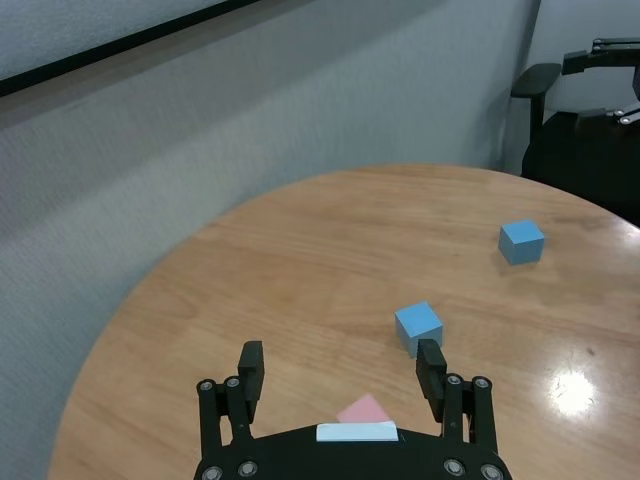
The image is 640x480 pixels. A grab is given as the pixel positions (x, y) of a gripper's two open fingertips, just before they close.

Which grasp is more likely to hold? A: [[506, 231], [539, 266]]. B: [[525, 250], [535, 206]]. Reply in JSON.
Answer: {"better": "A", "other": "finger_hits_object"}

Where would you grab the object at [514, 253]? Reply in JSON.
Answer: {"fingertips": [[492, 253], [545, 244]]}

